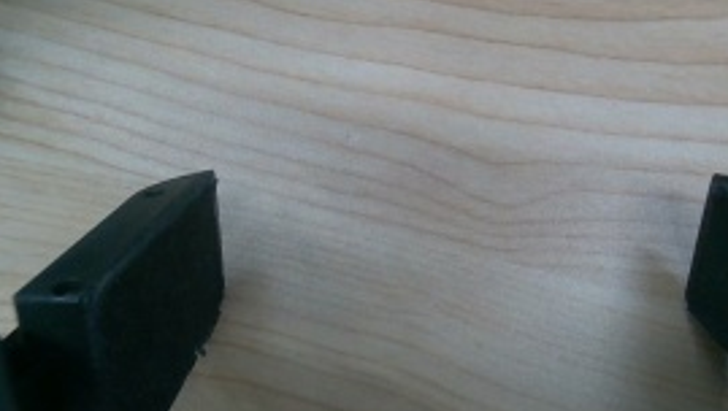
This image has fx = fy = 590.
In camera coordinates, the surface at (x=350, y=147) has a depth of 5in.
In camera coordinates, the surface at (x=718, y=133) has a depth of 4in.
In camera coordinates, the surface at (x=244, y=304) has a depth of 4in.
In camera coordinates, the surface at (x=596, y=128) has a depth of 4in.
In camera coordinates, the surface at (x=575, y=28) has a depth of 5in.
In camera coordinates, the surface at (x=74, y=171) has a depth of 5in.
